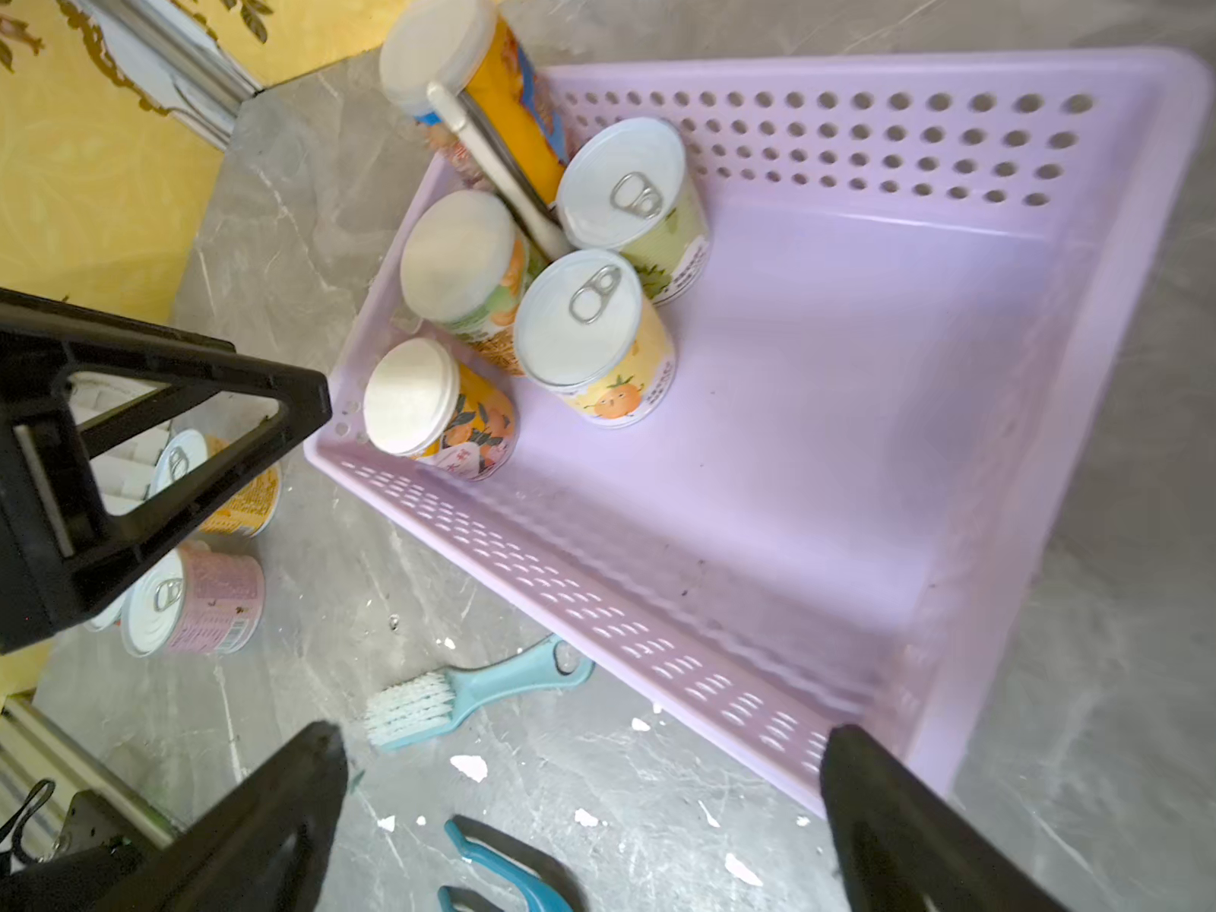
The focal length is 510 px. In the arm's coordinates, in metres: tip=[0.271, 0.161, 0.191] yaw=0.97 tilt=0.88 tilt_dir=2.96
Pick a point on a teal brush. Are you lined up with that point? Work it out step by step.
Teal brush: at (423, 707)
Spot straight below the gripper: (707, 698)
Offset right in the image ≈ -0.186 m
Offset up in the image ≈ -0.019 m
Image right, in the arm's axes = (cos(yaw), sin(yaw)) = (cos(0.97), sin(0.97)) = (0.565, 0.825)
Image up, in the arm's axes = (-sin(yaw), cos(yaw)) = (-0.825, 0.565)
Move = offset right × image right + offset up × image up = -0.186 × (0.565, 0.825) + (-0.019) × (-0.825, 0.565) = (-0.089, -0.164) m
Target = tip + move = (0.271, 0.161) + (-0.089, -0.164) = (0.182, -0.003) m
Distance to move = √((-0.089)² + (-0.164)²) = 0.187 m
Lined up (within 0.02 m)? 0.187 ≥ 0.02, so no
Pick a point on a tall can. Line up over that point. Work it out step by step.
Tall can: at (595, 346)
Spot straight below the gripper: (707, 698)
Offset right in the image ≈ -0.046 m
Offset up in the image ≈ 0.153 m
Image right, in the arm's axes = (cos(yaw), sin(yaw)) = (cos(0.97), sin(0.97)) = (0.565, 0.825)
Image up, in the arm's axes = (-sin(yaw), cos(yaw)) = (-0.825, 0.565)
Move = offset right × image right + offset up × image up = -0.046 × (0.565, 0.825) + 0.153 × (-0.825, 0.565) = (-0.152, 0.048) m
Target = tip + move = (0.271, 0.161) + (-0.152, 0.048) = (0.119, 0.209) m
Distance to move = √((-0.152)² + 0.048²) = 0.159 m
Already lined up (within 0.02 m)? 0.159 ≥ 0.02, so no
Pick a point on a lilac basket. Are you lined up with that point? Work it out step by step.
Lilac basket: at (783, 549)
Spot straight below the gripper: (707, 698)
Offset right in the image ≈ 0.028 m
Offset up in the image ≈ 0.060 m
Image right, in the arm's axes = (cos(yaw), sin(yaw)) = (cos(0.97), sin(0.97)) = (0.565, 0.825)
Image up, in the arm's axes = (-sin(yaw), cos(yaw)) = (-0.825, 0.565)
Move = offset right × image right + offset up × image up = 0.028 × (0.565, 0.825) + 0.060 × (-0.825, 0.565) = (-0.034, 0.057) m
Target = tip + move = (0.271, 0.161) + (-0.034, 0.057) = (0.237, 0.218) m
Distance to move = √((-0.034)² + 0.057²) = 0.066 m
Lined up (within 0.02 m)? 0.066 ≥ 0.02, so no
